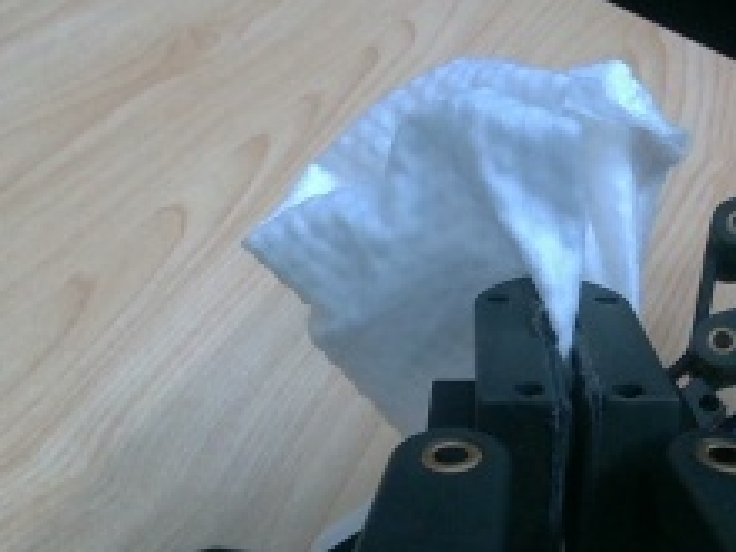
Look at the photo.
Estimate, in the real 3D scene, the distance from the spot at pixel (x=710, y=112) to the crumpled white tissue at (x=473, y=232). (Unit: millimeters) ~301 millimeters
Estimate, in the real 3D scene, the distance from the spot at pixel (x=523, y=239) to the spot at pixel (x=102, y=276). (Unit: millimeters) ~182 millimeters
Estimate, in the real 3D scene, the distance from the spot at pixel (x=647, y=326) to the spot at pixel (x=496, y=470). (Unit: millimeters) ~208 millimeters
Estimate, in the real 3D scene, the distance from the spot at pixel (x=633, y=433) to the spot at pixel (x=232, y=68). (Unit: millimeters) ~285 millimeters
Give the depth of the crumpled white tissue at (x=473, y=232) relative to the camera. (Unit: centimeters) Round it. ~11 centimeters
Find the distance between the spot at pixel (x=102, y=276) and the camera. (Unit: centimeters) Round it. ~25 centimeters
